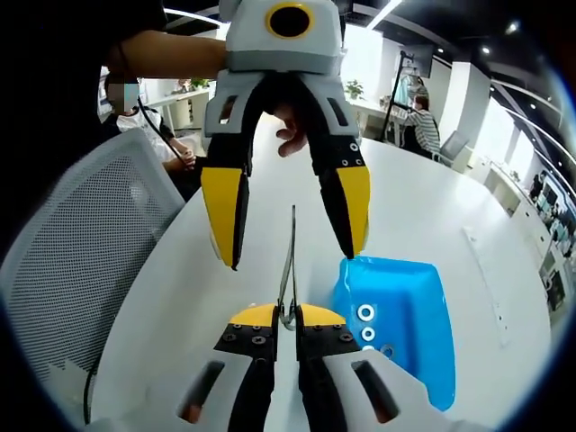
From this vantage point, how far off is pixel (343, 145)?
Depth: 0.101 metres.

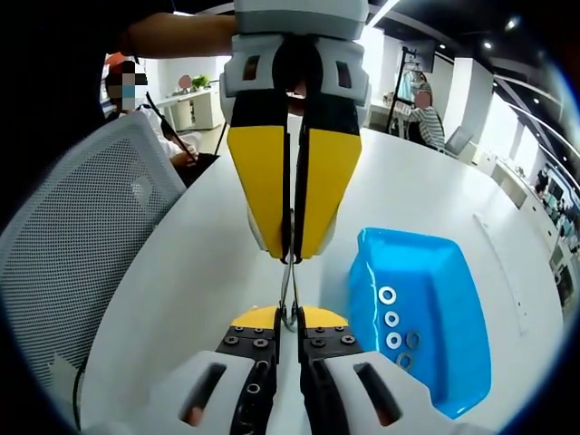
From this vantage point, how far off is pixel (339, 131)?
Depth: 0.065 metres.

